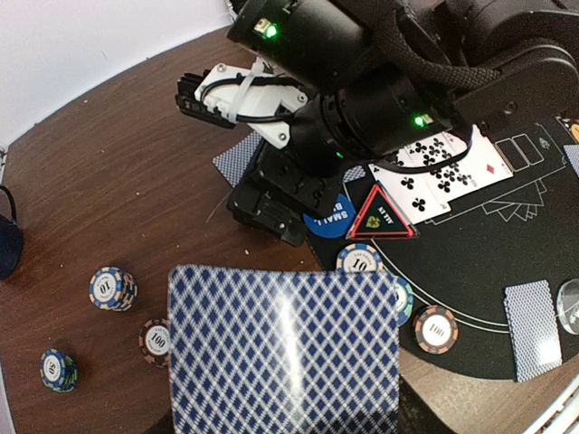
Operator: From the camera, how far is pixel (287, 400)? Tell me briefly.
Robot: 0.066m.
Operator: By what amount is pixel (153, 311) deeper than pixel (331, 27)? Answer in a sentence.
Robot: It's 0.152m farther away.
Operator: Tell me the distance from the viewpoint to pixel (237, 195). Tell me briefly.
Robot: 0.207m.
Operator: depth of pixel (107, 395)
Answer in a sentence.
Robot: Pixel (107, 395) sits about 0.224m away.
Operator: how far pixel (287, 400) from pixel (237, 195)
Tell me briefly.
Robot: Roughly 0.159m in a straight line.
